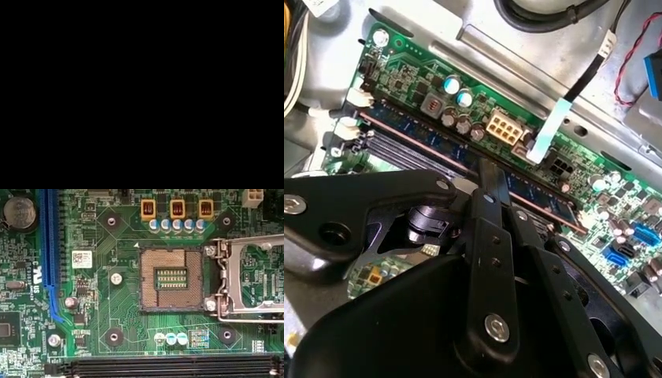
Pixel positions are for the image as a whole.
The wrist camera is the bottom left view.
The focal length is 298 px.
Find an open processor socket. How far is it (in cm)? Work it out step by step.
Pixel: (170, 279)
Edge pixels: (141, 279), (202, 279)
Apparent span = 202 - 141 = 61 px
Real span ~ 4.0 cm
Depth = focal length * real span / apparent span = 298 * 4.0 / 61 = 19.5 cm
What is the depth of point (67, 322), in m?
0.20
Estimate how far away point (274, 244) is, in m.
0.18
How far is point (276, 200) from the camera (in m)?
0.19
